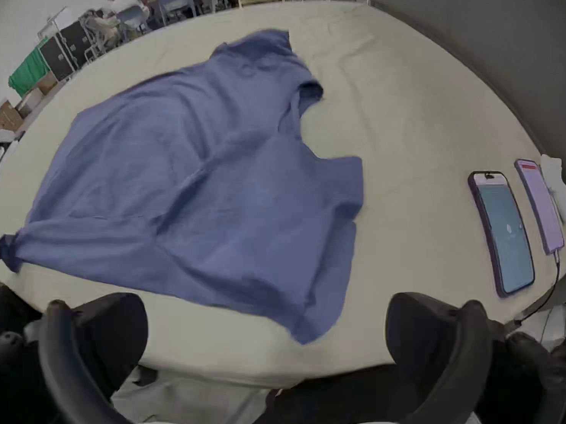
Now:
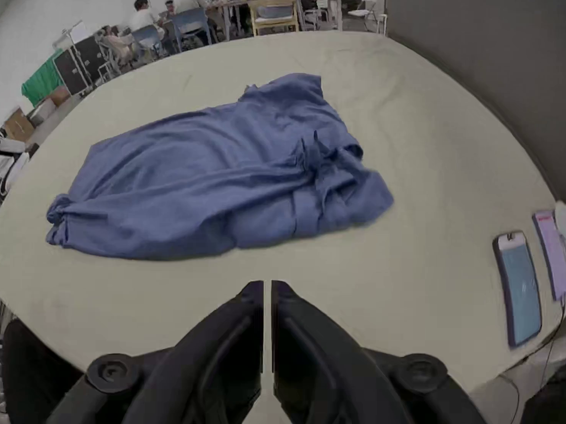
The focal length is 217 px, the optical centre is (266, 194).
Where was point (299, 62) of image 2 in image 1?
[275, 26]
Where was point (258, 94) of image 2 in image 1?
[226, 49]
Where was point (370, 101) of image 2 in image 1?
[340, 54]
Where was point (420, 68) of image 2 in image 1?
[398, 31]
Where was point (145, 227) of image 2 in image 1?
[116, 171]
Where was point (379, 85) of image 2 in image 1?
[352, 42]
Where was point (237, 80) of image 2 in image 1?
[212, 44]
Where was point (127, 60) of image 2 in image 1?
[113, 42]
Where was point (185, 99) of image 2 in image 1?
[162, 64]
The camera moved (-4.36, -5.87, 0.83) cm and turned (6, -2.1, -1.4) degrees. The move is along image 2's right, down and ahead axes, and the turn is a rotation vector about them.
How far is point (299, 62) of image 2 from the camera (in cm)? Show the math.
Same point in image 1: (275, 26)
Lens distortion: too large to triangulate
Depth ≈ 62.9 cm
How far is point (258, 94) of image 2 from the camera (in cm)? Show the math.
Same point in image 1: (226, 49)
Lens distortion: too large to triangulate
Depth ≈ 41.7 cm
